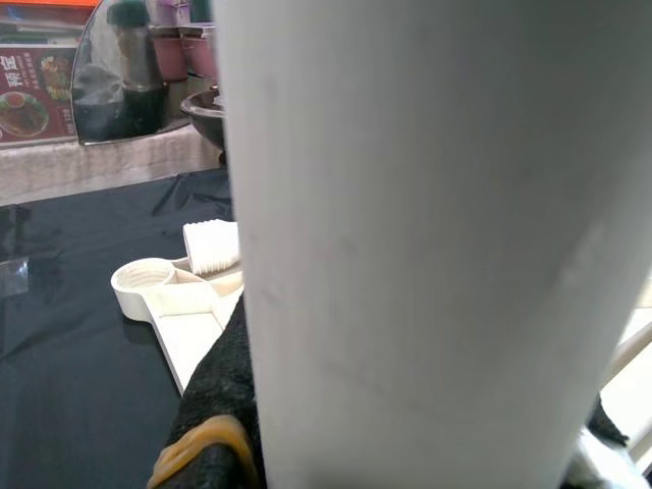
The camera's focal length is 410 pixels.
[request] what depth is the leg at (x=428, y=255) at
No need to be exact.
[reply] ~49 mm
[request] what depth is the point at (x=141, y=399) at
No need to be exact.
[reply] ~296 mm
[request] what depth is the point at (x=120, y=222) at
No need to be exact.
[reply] ~539 mm
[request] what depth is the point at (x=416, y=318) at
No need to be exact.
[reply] ~52 mm
